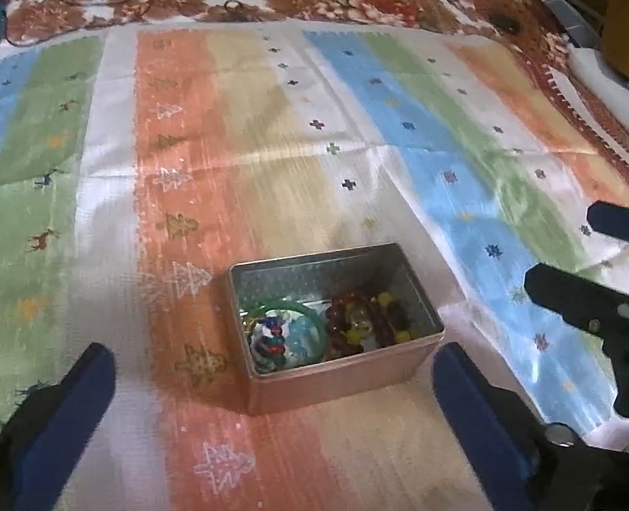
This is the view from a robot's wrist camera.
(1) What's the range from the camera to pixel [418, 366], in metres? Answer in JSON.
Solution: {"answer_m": 0.310}
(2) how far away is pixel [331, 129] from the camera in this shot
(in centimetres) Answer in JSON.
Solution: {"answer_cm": 52.1}
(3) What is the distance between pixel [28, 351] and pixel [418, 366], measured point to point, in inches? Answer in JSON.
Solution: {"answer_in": 12.3}
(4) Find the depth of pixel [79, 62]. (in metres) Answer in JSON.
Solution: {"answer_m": 0.542}
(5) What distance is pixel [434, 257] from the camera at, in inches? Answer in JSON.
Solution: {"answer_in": 15.9}
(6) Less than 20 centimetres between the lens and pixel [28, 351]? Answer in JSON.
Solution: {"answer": false}
